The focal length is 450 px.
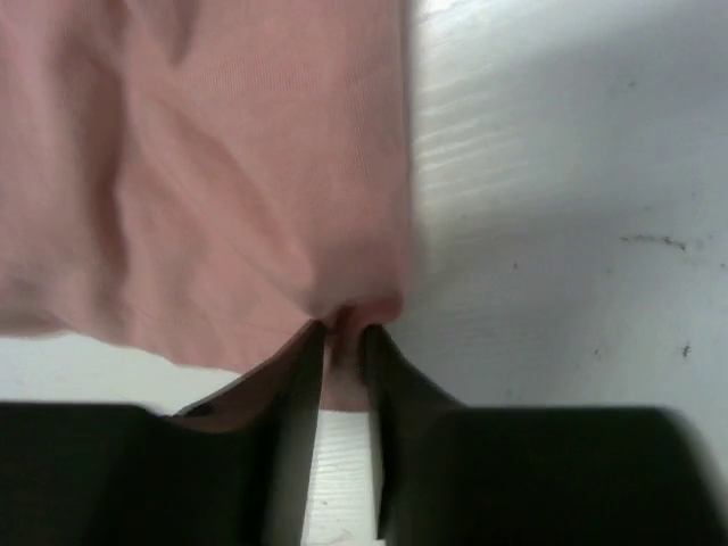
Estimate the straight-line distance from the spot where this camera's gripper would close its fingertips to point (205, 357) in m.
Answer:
0.06

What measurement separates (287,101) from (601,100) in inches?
2.91

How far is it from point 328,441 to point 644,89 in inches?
6.19

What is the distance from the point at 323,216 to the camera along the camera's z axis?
12.4 centimetres

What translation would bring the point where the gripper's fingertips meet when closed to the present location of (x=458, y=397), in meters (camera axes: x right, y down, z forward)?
(0.039, 0.024, 0.003)

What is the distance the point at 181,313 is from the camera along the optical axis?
6.35 inches

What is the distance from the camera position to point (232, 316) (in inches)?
6.16

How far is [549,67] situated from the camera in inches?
3.86

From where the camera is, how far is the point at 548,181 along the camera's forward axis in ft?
0.36

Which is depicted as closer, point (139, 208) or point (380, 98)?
point (380, 98)

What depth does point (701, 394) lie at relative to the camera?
128mm

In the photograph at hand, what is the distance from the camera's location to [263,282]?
5.66 inches

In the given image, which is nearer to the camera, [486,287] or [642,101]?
[642,101]

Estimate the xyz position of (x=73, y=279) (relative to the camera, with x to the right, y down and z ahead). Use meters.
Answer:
(-0.107, 0.000, 0.162)

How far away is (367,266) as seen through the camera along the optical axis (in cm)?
12.9

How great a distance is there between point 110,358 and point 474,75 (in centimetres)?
18.3

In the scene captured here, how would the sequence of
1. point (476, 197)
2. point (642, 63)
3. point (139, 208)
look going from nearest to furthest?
1. point (642, 63)
2. point (476, 197)
3. point (139, 208)

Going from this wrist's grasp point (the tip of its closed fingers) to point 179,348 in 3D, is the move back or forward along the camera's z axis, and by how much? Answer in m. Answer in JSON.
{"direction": "forward", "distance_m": 0.022}

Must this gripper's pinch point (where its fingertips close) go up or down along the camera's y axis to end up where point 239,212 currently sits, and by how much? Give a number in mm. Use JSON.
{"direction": "up", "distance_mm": 37}

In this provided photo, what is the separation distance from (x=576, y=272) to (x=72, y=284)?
0.562ft

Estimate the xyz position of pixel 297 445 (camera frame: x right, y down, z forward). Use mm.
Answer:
(-12, 30, 80)

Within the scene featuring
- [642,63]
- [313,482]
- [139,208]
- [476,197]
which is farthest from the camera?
[313,482]

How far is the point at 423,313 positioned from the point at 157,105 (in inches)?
3.84

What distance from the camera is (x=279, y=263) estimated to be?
13.5cm

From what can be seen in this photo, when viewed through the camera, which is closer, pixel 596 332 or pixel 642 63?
pixel 642 63

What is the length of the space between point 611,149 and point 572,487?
0.313ft

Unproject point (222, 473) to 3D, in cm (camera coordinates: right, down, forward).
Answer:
(-1.6, 2.1, 4.9)
